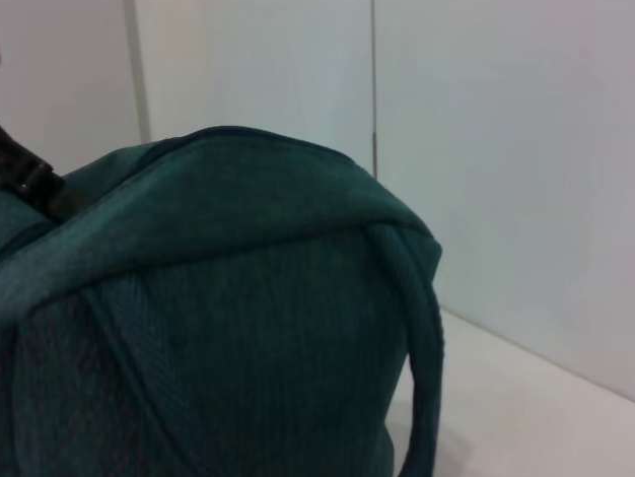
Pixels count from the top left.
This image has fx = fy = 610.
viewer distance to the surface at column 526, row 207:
18 inches
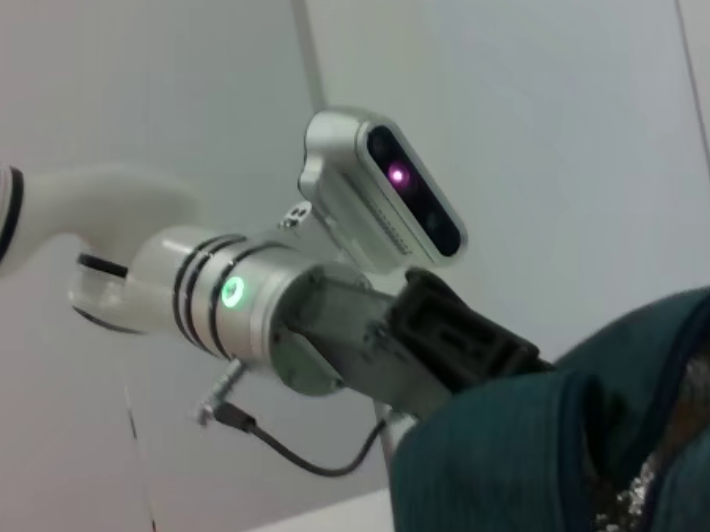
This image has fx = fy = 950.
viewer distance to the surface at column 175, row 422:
59 inches
